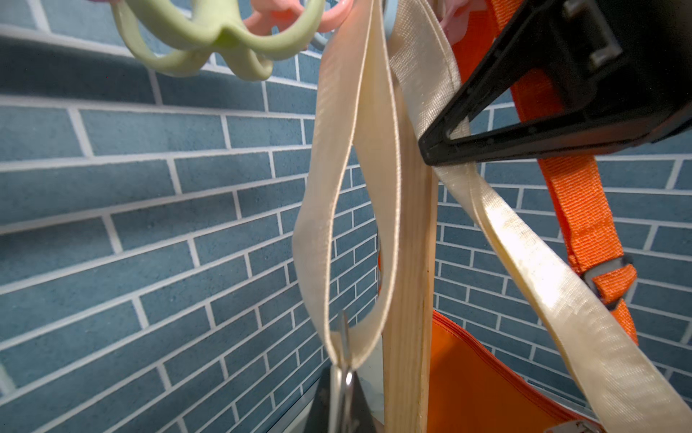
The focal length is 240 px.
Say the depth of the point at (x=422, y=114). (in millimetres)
About 135 millimeters.
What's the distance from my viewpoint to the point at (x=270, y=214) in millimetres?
About 361 millimeters.
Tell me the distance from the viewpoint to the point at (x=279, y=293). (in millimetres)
About 400 millimeters.
